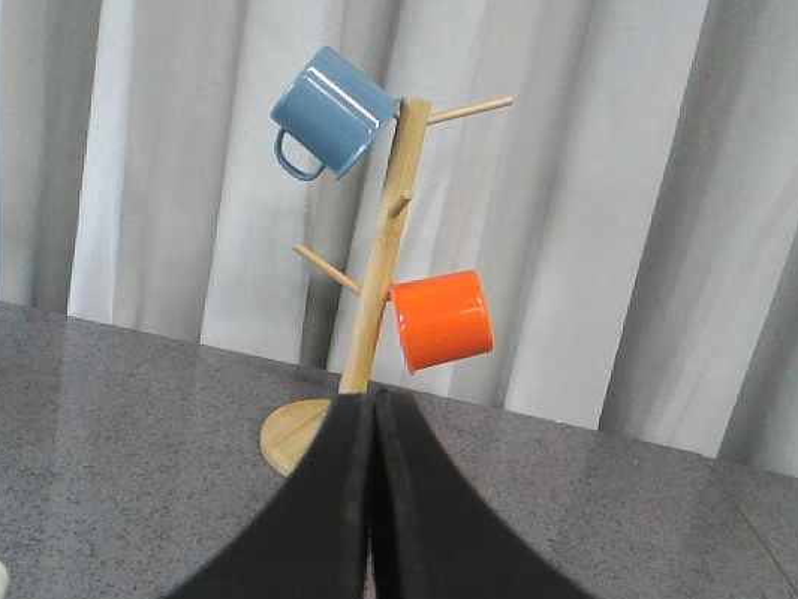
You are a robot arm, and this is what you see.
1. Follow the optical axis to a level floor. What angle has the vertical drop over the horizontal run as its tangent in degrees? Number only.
19
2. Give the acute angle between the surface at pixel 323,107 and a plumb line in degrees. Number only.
1
